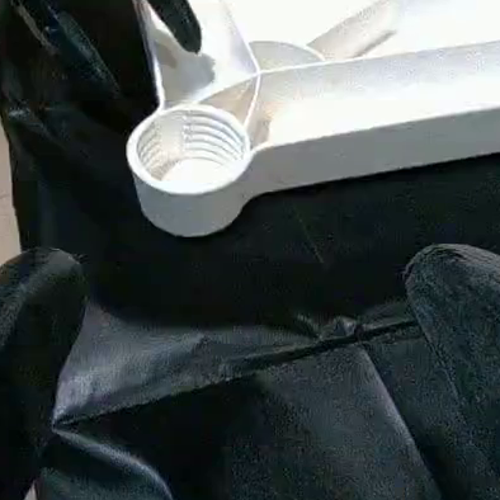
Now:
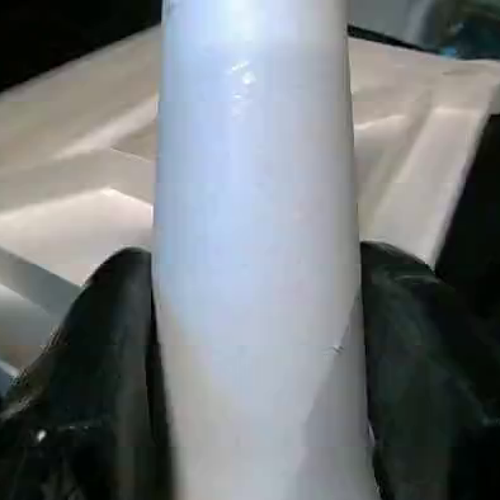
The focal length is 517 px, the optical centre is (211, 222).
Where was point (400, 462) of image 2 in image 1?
on the gripper
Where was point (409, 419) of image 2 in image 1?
on the gripper
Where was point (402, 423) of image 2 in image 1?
on the gripper
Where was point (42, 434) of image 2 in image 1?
on the gripper
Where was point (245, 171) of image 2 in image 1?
out of view
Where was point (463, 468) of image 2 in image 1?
on the gripper
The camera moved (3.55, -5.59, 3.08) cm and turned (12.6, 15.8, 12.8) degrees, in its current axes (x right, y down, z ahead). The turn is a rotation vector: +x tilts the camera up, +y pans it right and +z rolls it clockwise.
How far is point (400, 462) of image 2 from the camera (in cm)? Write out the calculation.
Same point in image 1: it moves with the camera, so can't triangulate
Estimated depth ≈ 7.8 cm
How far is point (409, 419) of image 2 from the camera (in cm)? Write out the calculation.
Same point in image 1: it moves with the camera, so can't triangulate
Estimated depth ≈ 7.7 cm
